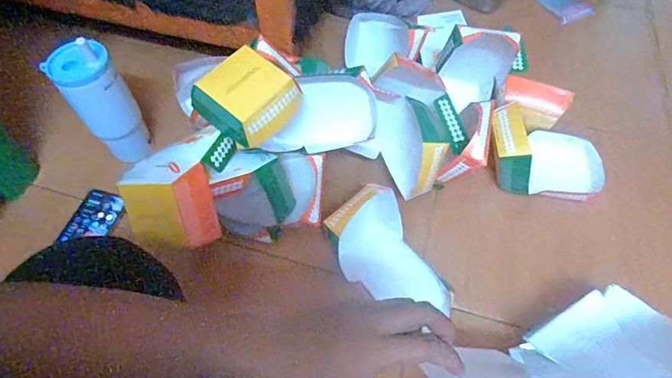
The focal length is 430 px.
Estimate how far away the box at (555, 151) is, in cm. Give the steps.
Endpoints: (493, 157), (600, 157)
Real span ≈ 17.6 cm
Span in the image = 600 - 493 = 107 px
Depth = focal length · real span / span in the image = 430 · 17.6 / 107 = 70.7 cm
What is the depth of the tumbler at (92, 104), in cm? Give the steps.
Endpoints: (62, 45), (149, 154)
Real span ≈ 22.6 cm
Span in the image = √((149 - 62)² + (154 - 45)²) = 139 px
Depth = focal length · real span / span in the image = 430 · 22.6 / 139 = 69.9 cm
